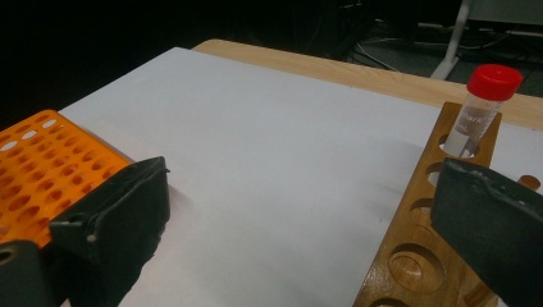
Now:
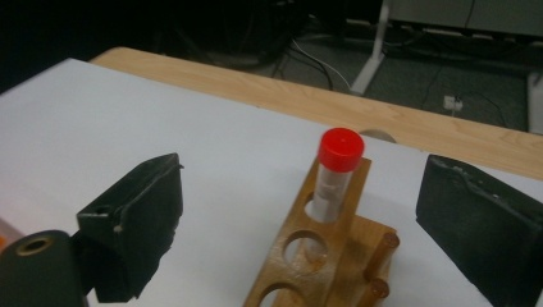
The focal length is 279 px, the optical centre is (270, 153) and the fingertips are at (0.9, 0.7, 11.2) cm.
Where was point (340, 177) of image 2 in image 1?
[487, 109]
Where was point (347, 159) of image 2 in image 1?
[505, 86]
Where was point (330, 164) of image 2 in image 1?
[483, 92]
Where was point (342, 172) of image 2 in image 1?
[495, 100]
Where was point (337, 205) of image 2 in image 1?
[474, 145]
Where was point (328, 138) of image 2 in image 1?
[483, 71]
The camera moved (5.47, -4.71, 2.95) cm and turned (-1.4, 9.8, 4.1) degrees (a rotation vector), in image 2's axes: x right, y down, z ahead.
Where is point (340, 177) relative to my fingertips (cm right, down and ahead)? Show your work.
In image 1: (487, 109)
Lens distortion: small
Corrected for the turn = (487, 109) rotated by (1.4, -9.8, -4.1) degrees = (416, 95)
Disparity in y = 95 - 177 = -82 px
Pixels from centre = 95 - 153 = -58 px
Depth = (focal length · move down - pixels from centre · move ahead) / disparity = (279 · (-4.71) - (-58) · 2.95) / (-82) = (-1314.09 - (-171.1)) / (-82) = -1142.99 / (-82) = 13.9 cm
Right of the camera = (x - centre x) · depth / focal length = (340 - 270) · 13.9 / 279 = 3.5 cm
Down from the camera = (y - centre y) · depth / focal length = (177 - 153) · 13.9 / 279 = 1.2 cm
From the fingertips = (right, down, depth) - fingertips = (3.5, 1.2, 13.9) - (0.9, 0.7, 11.2) = (2.6, 0.5, 2.7) cm
If I closed now, would that point be between the fingertips? no
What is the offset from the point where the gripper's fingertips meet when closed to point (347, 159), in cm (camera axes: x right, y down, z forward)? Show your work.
In image 1: (505, 86)
Lens distortion: small
Corrected for the turn = (505, 86) rotated by (1.4, -9.8, -4.1) degrees = (429, 73)
Disparity in y = 73 - 159 = -86 px
Pixels from centre = 73 - 153 = -80 px
Depth = (focal length · move down - pixels from centre · move ahead) / disparity = (279 · (-4.71) - (-80) · 2.95) / (-86) = (-1314.09 - (-236)) / (-86) = -1078.09 / (-86) = 12.5 cm
Right of the camera = (x - centre x) · depth / focal length = (347 - 270) · 12.5 / 279 = 3.4 cm
Down from the camera = (y - centre y) · depth / focal length = (159 - 153) · 12.5 / 279 = 0.3 cm
From the fingertips = (right, down, depth) - fingertips = (3.4, 0.3, 12.5) - (0.9, 0.7, 11.2) = (2.5, -0.4, 1.3) cm
If I closed now, would that point be between the fingertips? maybe
